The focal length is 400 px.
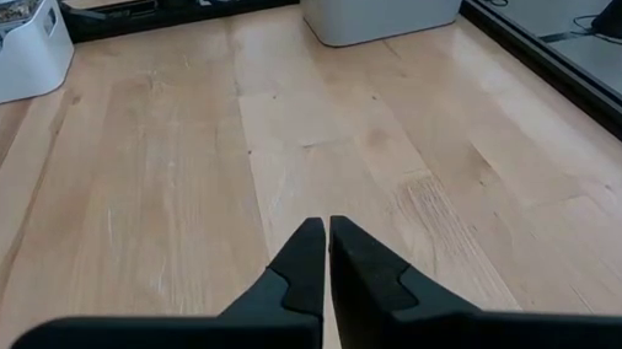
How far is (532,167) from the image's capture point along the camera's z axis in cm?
32.4

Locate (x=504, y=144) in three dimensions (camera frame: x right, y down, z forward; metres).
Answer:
(0.162, -0.026, 0.343)

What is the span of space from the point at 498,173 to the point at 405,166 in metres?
0.071

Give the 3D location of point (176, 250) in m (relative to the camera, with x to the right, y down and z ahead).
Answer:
(-0.098, 0.055, 0.285)

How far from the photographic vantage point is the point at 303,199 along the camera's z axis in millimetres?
312

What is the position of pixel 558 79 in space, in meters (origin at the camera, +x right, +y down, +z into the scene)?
(0.238, -0.092, 0.393)

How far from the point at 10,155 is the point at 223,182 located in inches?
8.91

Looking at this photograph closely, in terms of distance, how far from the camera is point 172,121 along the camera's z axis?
0.394 meters

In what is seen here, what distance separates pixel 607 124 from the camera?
349mm

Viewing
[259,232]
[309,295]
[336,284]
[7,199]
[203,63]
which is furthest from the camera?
[203,63]

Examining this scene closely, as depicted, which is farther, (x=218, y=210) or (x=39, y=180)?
(x=39, y=180)

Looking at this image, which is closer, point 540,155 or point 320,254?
point 320,254

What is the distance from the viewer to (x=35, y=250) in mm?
289

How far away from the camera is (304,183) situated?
32.5 centimetres

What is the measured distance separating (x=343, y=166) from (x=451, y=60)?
203 millimetres

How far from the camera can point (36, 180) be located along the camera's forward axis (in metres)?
0.342

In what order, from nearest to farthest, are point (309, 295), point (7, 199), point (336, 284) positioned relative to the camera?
point (309, 295), point (336, 284), point (7, 199)

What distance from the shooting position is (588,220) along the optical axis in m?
0.286

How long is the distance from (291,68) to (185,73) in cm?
12.7

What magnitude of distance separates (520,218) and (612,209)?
64mm

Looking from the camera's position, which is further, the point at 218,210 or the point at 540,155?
the point at 540,155

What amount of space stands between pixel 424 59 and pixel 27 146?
0.426 m

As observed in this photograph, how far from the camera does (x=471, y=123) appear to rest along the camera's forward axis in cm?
36.5
